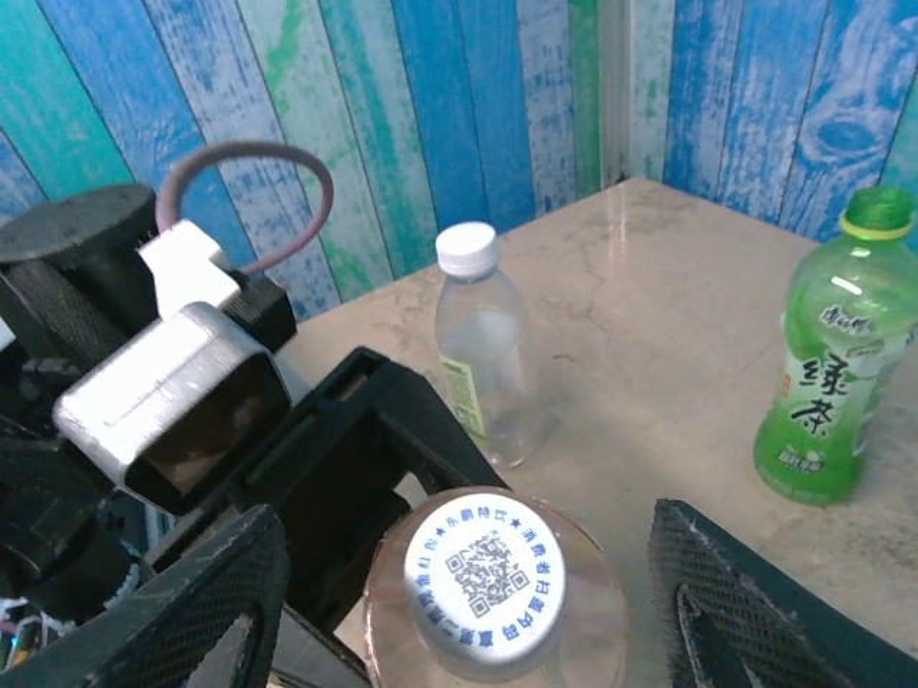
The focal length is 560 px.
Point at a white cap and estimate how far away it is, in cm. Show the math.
Location: (485, 579)
Edge pixels: (406, 587), (564, 587)
Apparent size = 564 − 406 = 158 px
Actual size ≈ 2.7 cm
Distance from the camera = focal length × actual size / apparent size = 560 × 2.7 / 158 = 9.6 cm
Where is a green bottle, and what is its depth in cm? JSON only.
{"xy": [852, 301], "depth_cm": 29.0}
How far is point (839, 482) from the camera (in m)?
0.368
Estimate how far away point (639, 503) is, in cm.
41.5
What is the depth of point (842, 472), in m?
0.363
